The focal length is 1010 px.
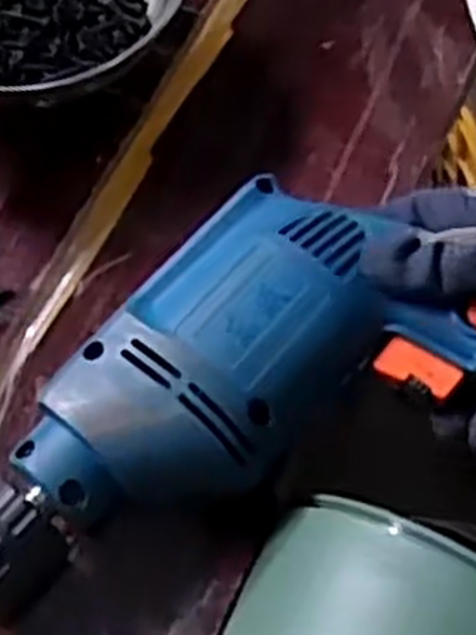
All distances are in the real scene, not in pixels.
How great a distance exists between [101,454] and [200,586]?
7.2 centimetres

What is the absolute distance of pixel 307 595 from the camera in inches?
14.00

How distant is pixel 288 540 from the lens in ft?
1.230

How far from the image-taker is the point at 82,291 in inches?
17.86

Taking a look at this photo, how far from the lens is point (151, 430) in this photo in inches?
14.42

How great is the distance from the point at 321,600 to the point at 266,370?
80 millimetres

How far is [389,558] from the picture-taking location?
35.2cm

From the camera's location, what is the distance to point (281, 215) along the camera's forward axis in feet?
1.330

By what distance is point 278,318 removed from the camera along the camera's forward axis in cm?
38.0

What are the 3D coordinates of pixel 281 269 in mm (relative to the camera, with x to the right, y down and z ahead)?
(16, -19, 388)

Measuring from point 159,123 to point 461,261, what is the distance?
0.581ft

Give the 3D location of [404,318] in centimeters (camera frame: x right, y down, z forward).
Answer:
(6.3, -0.1, 39.3)

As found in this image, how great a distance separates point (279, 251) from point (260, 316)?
1.15 inches

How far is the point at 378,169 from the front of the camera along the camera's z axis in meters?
0.479

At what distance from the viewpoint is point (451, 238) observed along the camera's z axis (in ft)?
1.255

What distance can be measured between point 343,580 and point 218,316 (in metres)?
0.101

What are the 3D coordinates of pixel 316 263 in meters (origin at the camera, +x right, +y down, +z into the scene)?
(0.030, -0.021, 0.390)
